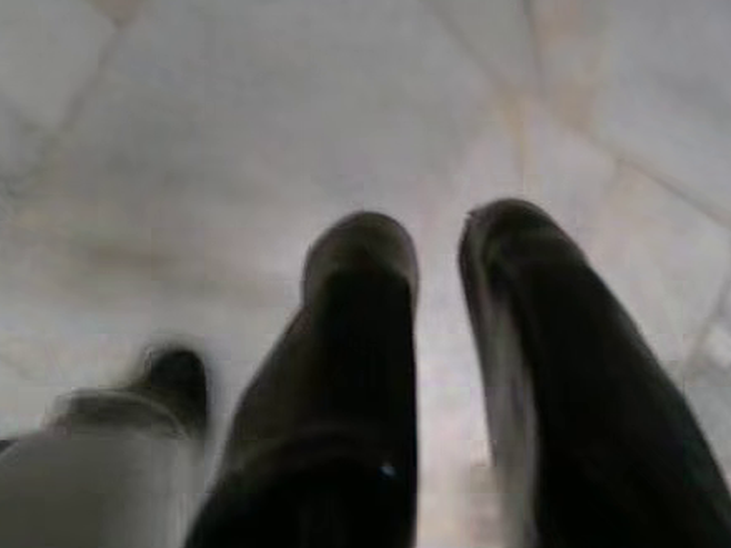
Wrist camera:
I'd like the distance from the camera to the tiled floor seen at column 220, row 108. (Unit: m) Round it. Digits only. 0.67
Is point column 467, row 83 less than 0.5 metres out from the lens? no
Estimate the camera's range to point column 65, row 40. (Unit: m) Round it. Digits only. 0.66
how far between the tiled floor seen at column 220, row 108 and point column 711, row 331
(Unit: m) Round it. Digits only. 0.57
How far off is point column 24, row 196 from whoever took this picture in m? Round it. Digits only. 0.65
